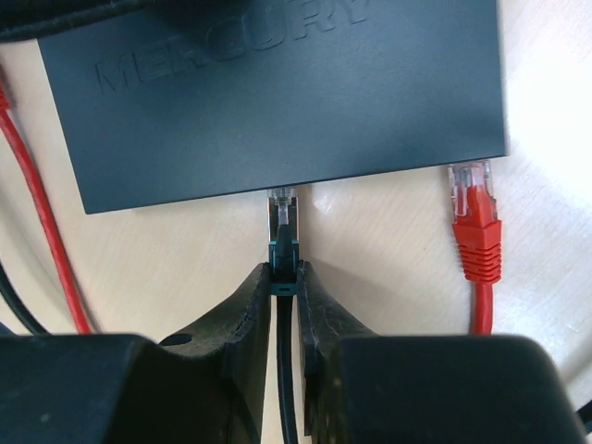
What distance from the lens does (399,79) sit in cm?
10.6

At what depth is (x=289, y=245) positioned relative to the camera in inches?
5.54

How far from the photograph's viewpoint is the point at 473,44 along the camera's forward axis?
0.325 ft

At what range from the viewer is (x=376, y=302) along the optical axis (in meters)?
0.148

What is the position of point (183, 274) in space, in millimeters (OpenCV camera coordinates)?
(-54, 23, 172)

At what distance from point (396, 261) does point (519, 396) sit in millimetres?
113

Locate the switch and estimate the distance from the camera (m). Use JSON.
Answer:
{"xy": [277, 93], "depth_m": 0.116}

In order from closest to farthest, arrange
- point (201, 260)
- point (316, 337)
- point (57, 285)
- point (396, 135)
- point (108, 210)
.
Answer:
point (316, 337), point (396, 135), point (108, 210), point (201, 260), point (57, 285)

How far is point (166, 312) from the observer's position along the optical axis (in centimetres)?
18.0

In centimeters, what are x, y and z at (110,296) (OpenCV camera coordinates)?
(-9.7, 3.7, 18.9)

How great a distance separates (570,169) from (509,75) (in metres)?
0.037

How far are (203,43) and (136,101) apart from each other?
0.032m

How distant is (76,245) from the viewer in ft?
0.616

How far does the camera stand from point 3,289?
200 millimetres

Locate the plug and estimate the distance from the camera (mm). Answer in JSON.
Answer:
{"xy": [283, 222], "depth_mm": 142}

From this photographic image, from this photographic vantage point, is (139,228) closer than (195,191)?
No

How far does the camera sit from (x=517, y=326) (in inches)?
5.27

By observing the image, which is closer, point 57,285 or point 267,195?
point 267,195

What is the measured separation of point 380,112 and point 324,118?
0.018 meters
